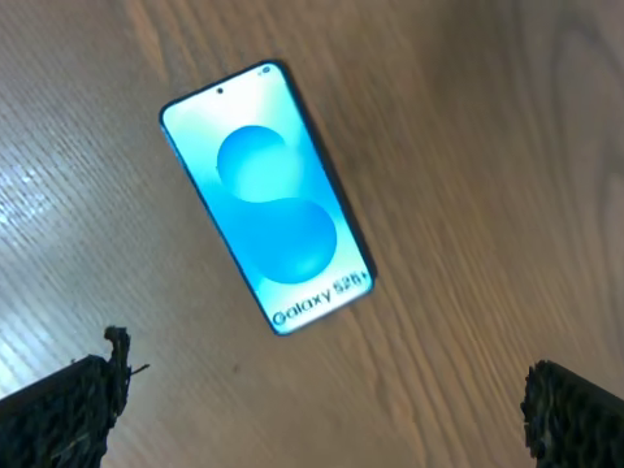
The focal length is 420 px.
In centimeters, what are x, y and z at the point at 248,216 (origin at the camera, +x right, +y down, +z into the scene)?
(-3.8, -1.1, 25.9)

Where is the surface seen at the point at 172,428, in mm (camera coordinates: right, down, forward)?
(-94, 131, 285)

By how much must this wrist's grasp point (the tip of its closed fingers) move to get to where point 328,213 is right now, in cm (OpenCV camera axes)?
(0.9, -4.7, 17.4)

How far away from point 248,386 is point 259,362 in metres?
0.02

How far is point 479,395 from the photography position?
0.34 m

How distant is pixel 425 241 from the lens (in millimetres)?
297

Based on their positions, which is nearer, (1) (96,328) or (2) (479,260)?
(1) (96,328)

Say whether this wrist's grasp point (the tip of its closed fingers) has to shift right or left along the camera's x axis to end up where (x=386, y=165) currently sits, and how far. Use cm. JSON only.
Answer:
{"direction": "right", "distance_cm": 4.8}

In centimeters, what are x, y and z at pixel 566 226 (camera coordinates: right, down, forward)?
(19.8, -0.6, 32.1)

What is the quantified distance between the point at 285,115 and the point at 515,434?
1.075ft

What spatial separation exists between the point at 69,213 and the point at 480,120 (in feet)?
0.87

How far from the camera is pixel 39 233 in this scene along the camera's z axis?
0.790 ft

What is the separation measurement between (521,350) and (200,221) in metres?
0.27

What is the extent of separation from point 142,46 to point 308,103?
0.319 ft

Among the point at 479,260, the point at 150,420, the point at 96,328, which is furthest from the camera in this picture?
the point at 479,260

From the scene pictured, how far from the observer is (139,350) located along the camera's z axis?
0.27 m

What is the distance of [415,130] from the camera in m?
0.28

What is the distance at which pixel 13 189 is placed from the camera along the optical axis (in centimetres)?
23.3

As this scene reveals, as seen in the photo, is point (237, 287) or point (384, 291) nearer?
point (237, 287)

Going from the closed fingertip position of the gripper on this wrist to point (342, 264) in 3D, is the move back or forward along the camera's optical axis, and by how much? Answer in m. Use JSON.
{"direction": "forward", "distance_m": 0.184}

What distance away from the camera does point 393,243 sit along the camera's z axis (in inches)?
11.49

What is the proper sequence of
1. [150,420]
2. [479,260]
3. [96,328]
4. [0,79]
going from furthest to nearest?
[479,260], [150,420], [96,328], [0,79]

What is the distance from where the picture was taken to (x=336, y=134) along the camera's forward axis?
0.873 feet

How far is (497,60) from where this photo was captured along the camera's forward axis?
0.28 m

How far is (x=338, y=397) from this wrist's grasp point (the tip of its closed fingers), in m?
0.23

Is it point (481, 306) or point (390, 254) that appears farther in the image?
point (481, 306)

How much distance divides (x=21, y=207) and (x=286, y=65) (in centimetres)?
16.9
